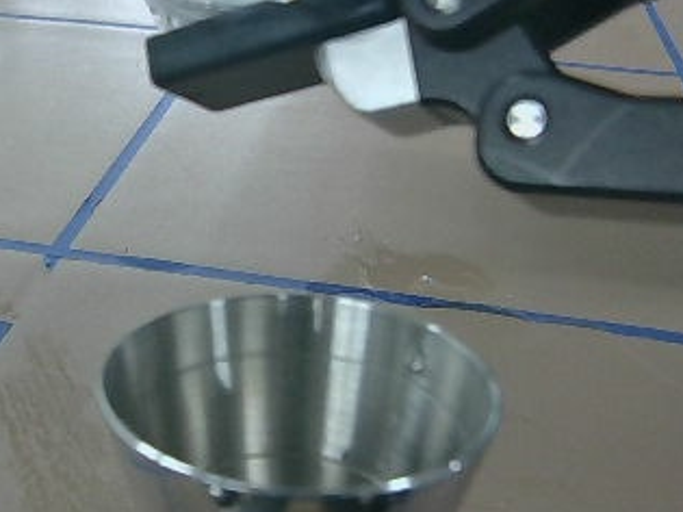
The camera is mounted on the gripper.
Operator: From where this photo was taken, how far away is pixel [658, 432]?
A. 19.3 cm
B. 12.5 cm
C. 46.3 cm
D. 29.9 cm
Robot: C. 46.3 cm
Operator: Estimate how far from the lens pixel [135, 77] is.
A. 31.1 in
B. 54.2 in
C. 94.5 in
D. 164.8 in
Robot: A. 31.1 in
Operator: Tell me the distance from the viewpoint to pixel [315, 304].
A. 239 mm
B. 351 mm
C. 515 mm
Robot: A. 239 mm
